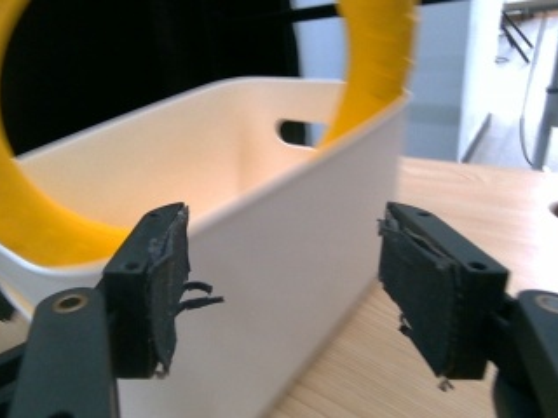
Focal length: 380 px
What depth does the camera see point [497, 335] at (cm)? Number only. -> 7
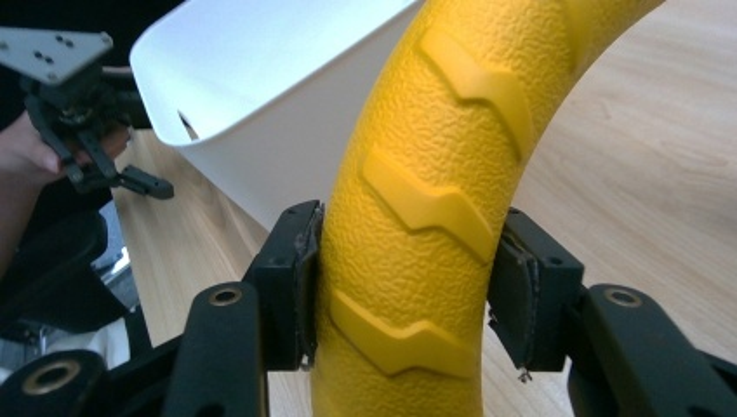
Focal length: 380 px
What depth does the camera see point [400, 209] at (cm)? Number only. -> 7
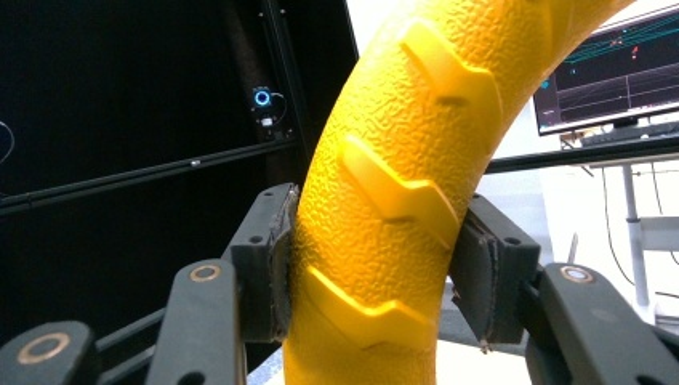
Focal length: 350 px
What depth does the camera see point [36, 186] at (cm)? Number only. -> 93
